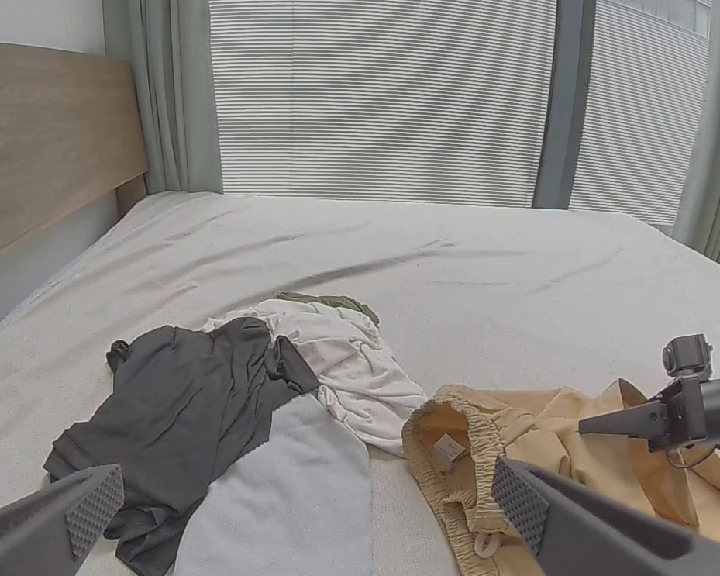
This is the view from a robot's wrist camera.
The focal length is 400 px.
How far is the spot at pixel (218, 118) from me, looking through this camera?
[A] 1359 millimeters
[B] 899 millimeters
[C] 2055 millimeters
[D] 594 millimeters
A
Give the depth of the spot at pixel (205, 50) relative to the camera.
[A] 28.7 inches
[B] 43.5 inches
B
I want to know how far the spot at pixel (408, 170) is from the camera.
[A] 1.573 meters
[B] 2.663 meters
A
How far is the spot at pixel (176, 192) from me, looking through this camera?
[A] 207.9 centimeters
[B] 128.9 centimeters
B
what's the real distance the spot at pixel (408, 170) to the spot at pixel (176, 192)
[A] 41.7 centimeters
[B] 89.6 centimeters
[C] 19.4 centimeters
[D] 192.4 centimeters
B
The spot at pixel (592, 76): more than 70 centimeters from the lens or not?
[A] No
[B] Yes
B
